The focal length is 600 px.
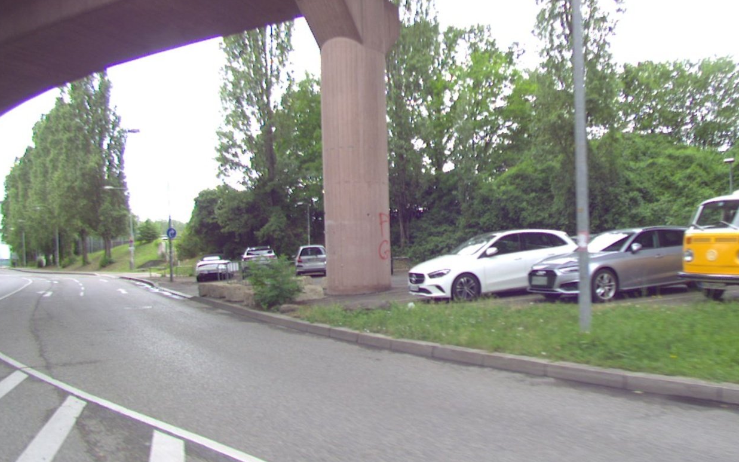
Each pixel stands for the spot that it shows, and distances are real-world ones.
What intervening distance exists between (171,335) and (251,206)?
34707 millimetres

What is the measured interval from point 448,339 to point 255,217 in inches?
1467

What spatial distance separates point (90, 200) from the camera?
73.2m

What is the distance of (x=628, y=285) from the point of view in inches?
446

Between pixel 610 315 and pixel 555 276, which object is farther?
pixel 555 276

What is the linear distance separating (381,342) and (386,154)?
922 cm

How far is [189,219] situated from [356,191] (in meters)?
34.5

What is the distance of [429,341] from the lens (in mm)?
9204

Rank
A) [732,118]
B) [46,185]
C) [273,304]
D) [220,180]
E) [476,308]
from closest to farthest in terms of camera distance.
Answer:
[476,308] < [273,304] < [732,118] < [220,180] < [46,185]

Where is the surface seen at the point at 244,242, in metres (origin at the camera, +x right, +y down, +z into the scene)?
(-9.45, 0.90, 47.17)

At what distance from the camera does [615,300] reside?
10.2 meters

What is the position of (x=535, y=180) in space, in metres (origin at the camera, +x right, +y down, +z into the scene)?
(9.47, -2.83, 33.23)

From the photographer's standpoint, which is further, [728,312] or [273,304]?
[273,304]

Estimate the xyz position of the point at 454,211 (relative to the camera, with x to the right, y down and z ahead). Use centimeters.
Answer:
(548, -124, 3788)

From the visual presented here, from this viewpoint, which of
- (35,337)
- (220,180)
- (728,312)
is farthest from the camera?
(220,180)

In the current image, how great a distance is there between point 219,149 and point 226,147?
166 centimetres

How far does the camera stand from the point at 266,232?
41346 millimetres

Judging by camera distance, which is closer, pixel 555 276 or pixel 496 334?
pixel 496 334

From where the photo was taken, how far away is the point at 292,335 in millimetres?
11365

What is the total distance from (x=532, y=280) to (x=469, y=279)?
5.81ft

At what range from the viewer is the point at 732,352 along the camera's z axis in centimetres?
654

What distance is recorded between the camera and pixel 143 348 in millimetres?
10174

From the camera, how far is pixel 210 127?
142ft
